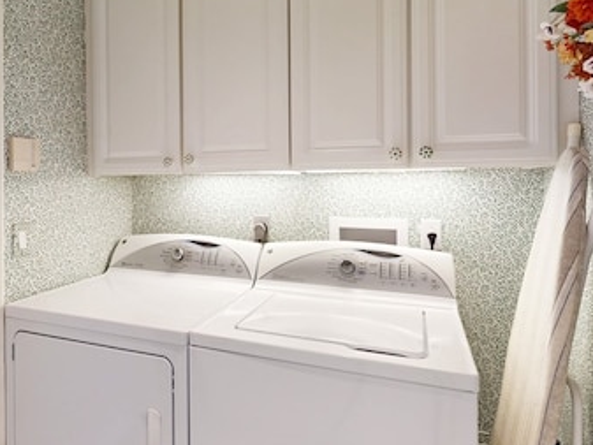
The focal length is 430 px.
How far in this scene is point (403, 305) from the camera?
1.59 meters

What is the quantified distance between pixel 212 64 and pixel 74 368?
117 centimetres

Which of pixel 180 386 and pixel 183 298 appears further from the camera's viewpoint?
pixel 183 298

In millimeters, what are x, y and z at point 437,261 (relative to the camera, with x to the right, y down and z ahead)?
(476, 128, 1632)

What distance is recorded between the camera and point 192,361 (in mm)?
1226

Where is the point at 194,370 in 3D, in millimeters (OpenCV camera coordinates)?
(-298, 414, 1225)

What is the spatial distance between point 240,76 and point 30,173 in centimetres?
87

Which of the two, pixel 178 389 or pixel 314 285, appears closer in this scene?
pixel 178 389

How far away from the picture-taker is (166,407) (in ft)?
4.11

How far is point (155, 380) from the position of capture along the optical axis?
126cm

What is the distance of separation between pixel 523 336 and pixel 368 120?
2.59ft

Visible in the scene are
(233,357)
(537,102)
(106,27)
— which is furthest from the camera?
(106,27)

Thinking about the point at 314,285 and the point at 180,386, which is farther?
the point at 314,285

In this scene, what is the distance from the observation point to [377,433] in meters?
1.12

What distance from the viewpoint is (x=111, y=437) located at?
1.31 metres

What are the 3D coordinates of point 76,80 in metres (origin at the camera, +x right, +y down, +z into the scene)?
(-0.93, -0.60, 1.65)

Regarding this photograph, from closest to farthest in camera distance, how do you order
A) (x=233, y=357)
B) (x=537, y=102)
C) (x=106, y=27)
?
1. (x=233, y=357)
2. (x=537, y=102)
3. (x=106, y=27)

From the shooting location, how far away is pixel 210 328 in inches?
49.4

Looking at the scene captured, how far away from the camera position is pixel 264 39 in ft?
5.00

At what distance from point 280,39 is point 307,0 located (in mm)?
158

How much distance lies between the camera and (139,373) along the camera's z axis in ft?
4.16

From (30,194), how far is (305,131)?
1052 millimetres

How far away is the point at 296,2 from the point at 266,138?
1.61 feet
